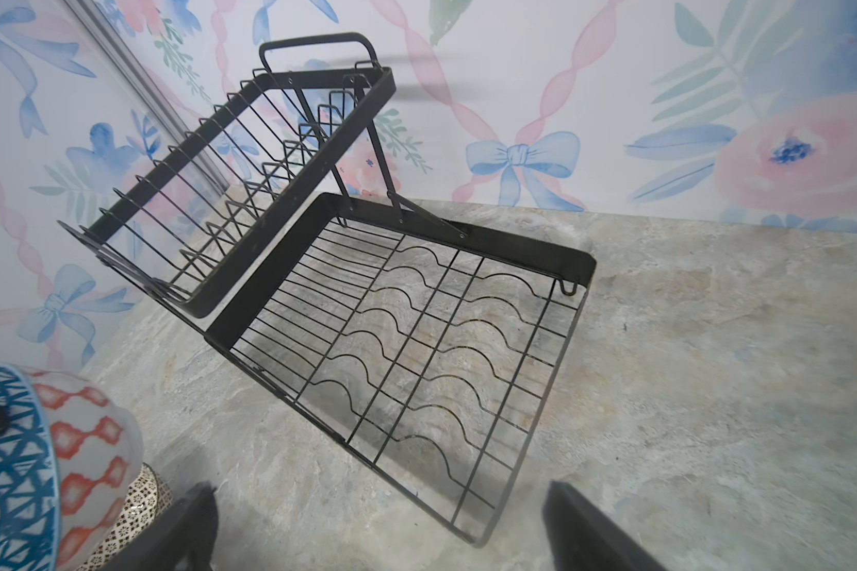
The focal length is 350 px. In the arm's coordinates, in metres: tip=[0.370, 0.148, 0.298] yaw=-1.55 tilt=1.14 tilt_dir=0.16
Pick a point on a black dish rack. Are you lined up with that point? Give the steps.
Black dish rack: at (502, 246)
Where the gripper would land if lowered vertically: (468, 559)
Offset right in the picture: about 0.092 m
Offset up in the picture: about 0.288 m
Picture right, in the arm's axes = (cos(yaw), sin(yaw)) = (cos(-1.55), sin(-1.55)) = (0.021, -1.000)
Picture up, in the arm's axes = (-sin(yaw), cos(yaw)) = (1.000, 0.021)
Move = offset right * picture right + offset up * picture up = 0.092 * (0.021, -1.000) + 0.288 * (1.000, 0.021) = (0.290, -0.086) m
New position = tip + move = (0.370, 0.148) + (0.290, -0.086) = (0.660, 0.062) m
Length of the move = sqrt(0.290^2 + (-0.086)^2) = 0.302 m
Lined up (within 0.02 m)? 0.302 >= 0.02, so no
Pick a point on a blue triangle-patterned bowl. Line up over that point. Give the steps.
Blue triangle-patterned bowl: at (15, 476)
Where the gripper would land if lowered vertically: (468, 559)
Offset right in the picture: about -0.253 m
Offset up in the picture: about 0.036 m
Picture right, in the arm's axes = (cos(yaw), sin(yaw)) = (cos(-1.55), sin(-1.55)) = (0.021, -1.000)
Picture up, in the arm's axes = (-sin(yaw), cos(yaw)) = (1.000, 0.021)
Move = offset right * picture right + offset up * picture up = -0.253 * (0.021, -1.000) + 0.036 * (1.000, 0.021) = (0.031, 0.254) m
New position = tip + move = (0.370, 0.148) + (0.031, 0.254) = (0.401, 0.402) m
Length of the move = sqrt(0.031^2 + 0.254^2) = 0.256 m
Lined up to begin with (within 0.02 m)? 0.256 >= 0.02, so no
